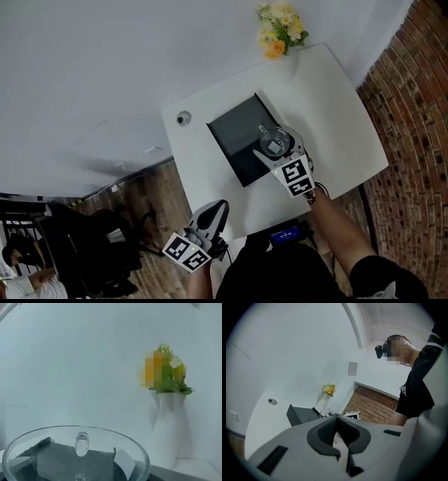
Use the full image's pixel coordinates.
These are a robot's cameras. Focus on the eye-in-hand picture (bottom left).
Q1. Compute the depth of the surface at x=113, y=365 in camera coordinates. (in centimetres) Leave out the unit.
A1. 41.1

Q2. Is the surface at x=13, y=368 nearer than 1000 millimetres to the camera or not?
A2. Yes.

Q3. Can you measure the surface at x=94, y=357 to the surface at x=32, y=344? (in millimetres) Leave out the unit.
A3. 474

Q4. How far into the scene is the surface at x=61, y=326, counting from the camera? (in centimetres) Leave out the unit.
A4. 47.2

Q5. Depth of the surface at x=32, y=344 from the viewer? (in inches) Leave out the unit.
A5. 19.5

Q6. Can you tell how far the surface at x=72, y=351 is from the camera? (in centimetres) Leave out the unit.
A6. 44.4

